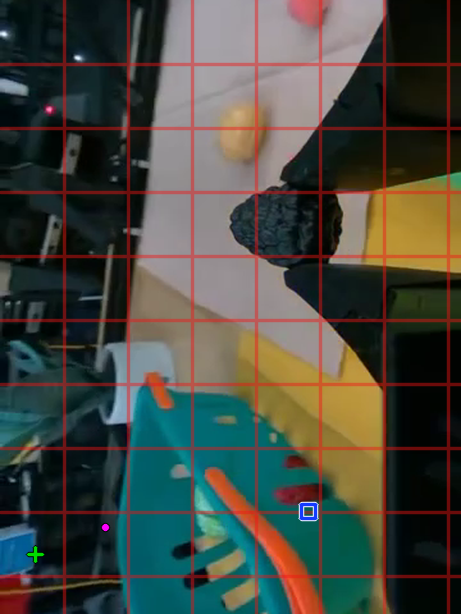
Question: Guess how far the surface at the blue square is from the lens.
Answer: 9.6 inches

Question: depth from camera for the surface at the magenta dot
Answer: 139.2 inches

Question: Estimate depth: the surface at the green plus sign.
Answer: 75.2 inches

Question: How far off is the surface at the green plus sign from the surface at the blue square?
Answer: 83.5 inches

